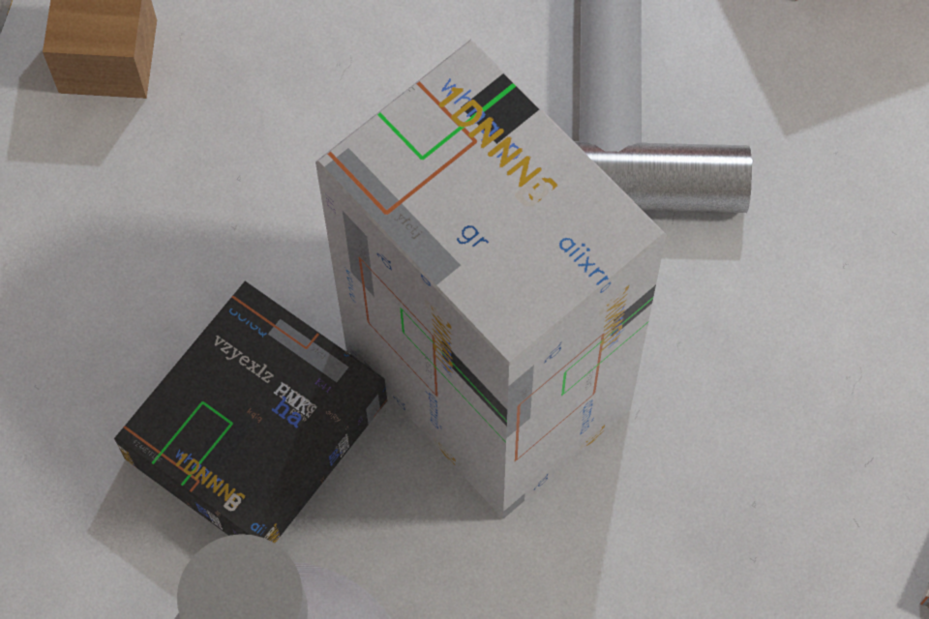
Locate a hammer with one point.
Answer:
[620,125]

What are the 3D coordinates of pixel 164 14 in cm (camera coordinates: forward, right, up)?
(92.0, -12.6, 12.4)

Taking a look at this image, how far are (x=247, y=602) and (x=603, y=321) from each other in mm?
229

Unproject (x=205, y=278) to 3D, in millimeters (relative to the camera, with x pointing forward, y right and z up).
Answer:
(877, -103, 13)

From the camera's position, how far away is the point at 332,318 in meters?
0.871

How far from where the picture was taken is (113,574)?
2.736 ft

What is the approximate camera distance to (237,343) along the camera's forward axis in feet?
2.746

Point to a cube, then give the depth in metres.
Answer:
[101, 46], 0.874 metres

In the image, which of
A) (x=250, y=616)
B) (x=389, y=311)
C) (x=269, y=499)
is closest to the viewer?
(x=250, y=616)

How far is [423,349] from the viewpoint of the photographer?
757 millimetres

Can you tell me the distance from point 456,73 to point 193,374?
7.34 inches

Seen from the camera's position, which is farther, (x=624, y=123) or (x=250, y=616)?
(x=624, y=123)

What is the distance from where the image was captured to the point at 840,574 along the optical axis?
2.731ft

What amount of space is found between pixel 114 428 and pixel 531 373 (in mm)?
220

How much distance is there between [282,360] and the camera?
83.5 cm

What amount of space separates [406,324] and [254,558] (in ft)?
0.766

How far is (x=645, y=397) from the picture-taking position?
858mm

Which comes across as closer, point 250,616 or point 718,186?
point 250,616

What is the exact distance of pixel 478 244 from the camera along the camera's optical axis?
2.267 ft
